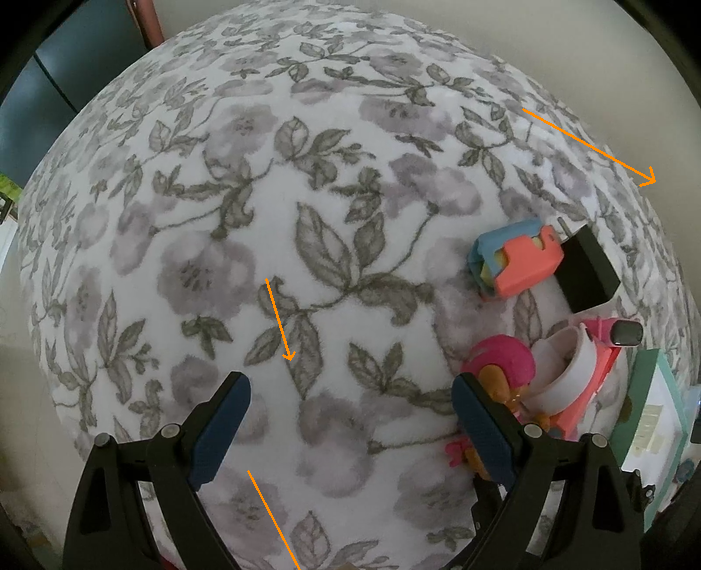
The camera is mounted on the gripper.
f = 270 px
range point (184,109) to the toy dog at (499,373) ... 33 centimetres
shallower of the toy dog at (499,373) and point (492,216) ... The toy dog at (499,373)
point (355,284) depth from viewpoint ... 15 centimetres
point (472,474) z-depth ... 13 centimetres
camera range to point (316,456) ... 13 centimetres
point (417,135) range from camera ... 17 centimetres
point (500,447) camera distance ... 7 centimetres
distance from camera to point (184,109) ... 18 centimetres
